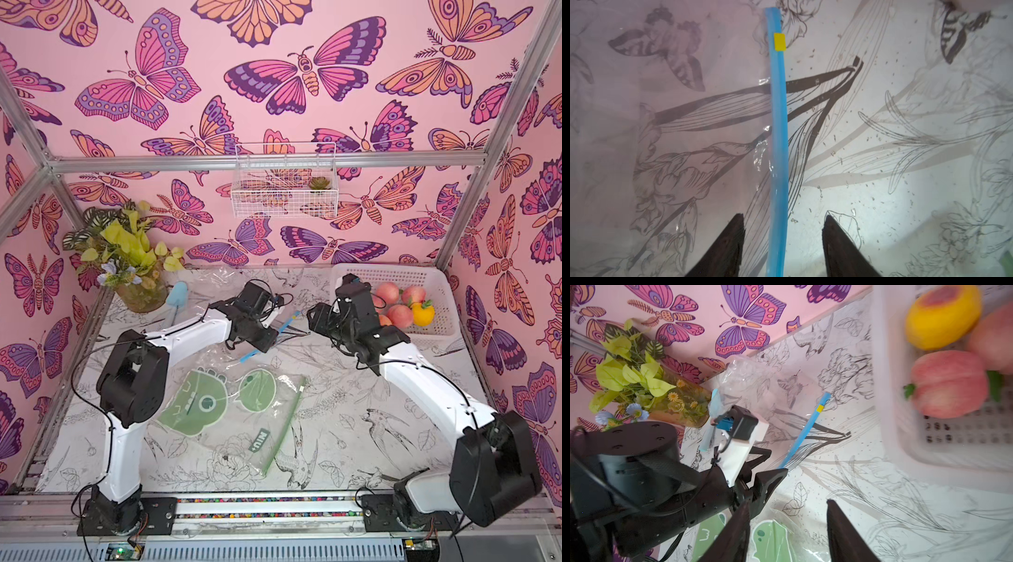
depth of the peach at (948, 384) (centimeters) = 17.2
camera-nearest of the surface at (699, 477) and the surface at (731, 494) = surface at (699, 477)
the basket at (887, 399) camera range (centimeters) = 16.9
the surface at (740, 291) → the peach at (948, 384) length (centimeters) = 42.8
the surface at (947, 383) vs the surface at (641, 459) depth delta (centimeters) = 4.9
